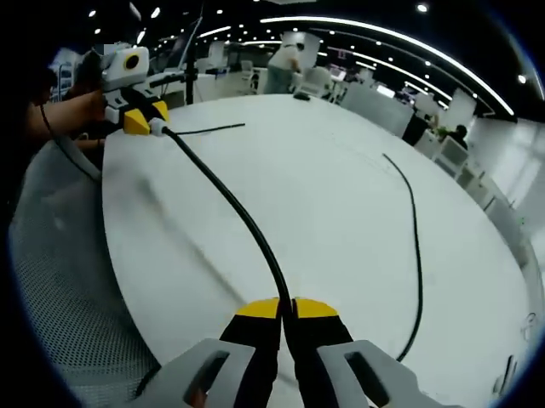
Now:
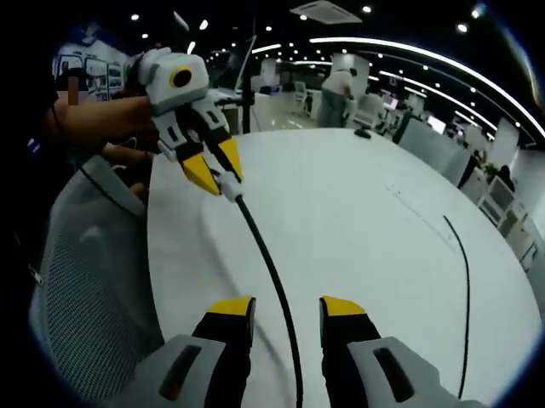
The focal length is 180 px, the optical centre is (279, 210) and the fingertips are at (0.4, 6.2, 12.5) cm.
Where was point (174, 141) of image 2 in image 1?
[119, 104]
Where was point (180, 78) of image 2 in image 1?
[130, 62]
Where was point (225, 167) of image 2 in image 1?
[156, 116]
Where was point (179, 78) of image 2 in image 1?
[130, 62]
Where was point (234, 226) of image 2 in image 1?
[180, 179]
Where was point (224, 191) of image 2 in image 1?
[153, 128]
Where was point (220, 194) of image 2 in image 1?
[150, 132]
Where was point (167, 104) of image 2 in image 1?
[117, 83]
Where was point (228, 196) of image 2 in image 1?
[156, 131]
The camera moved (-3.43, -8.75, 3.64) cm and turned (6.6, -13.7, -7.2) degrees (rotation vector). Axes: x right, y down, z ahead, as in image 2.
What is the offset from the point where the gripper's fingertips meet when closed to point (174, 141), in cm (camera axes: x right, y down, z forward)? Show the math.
Match in image 1: (119, 104)
Lens distortion: too large to triangulate
Depth by eye ≈ 16.8 cm
Right of the camera ≈ -11.9 cm
Down from the camera ≈ -7.8 cm
Offset = (right, down, depth) − fingertips = (-11.9, -7.8, 16.8) − (0.4, 6.2, 12.5) = (-12.3, -14.0, 4.3) cm
Would the fingertips close on that exact spot? no
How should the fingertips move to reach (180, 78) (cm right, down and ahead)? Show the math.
Match in image 1: (130, 62)
Lens distortion: too large to triangulate
Depth by eye ≈ 13.6 cm
Right of the camera ≈ -11.0 cm
Down from the camera ≈ -14.6 cm
Offset = (right, down, depth) − fingertips = (-11.0, -14.6, 13.6) − (0.4, 6.2, 12.5) = (-11.4, -20.8, 1.1) cm
Would the fingertips close on that exact spot? no
